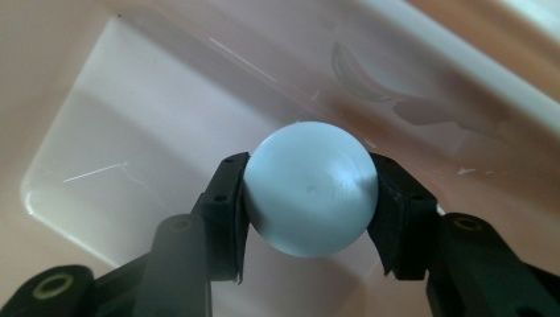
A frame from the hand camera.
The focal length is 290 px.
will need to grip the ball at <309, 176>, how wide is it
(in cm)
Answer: 4.0 centimetres.
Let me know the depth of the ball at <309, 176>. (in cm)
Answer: 8.4 centimetres.
